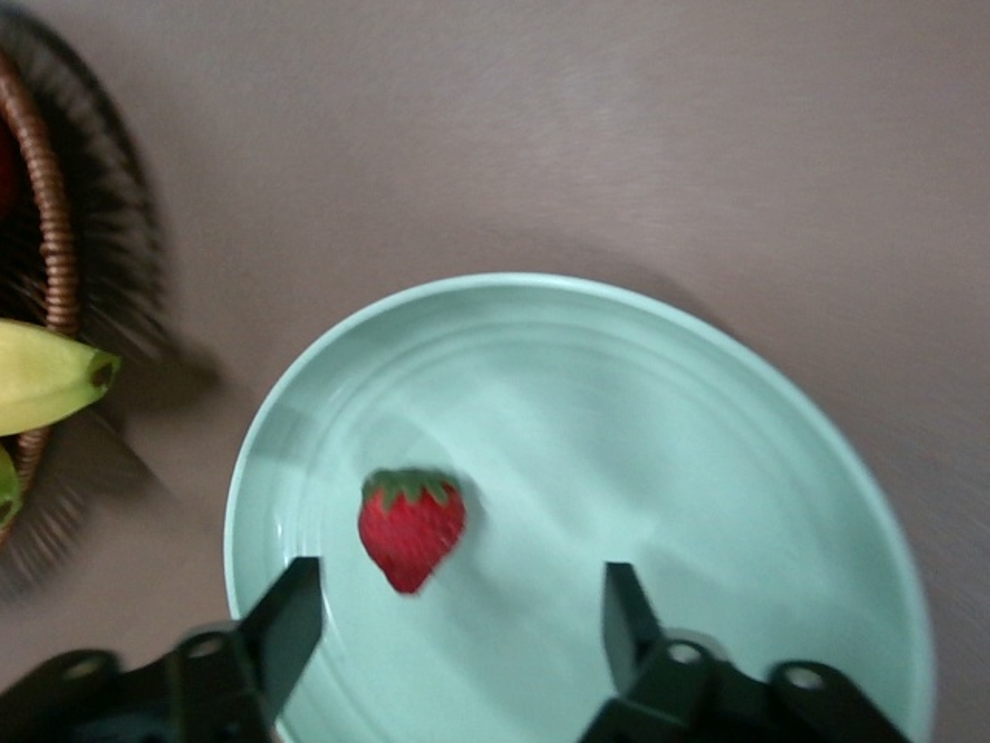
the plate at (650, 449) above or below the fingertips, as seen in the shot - above
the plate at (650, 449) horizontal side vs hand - right
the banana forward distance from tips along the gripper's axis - 0.5 cm
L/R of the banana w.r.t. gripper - left
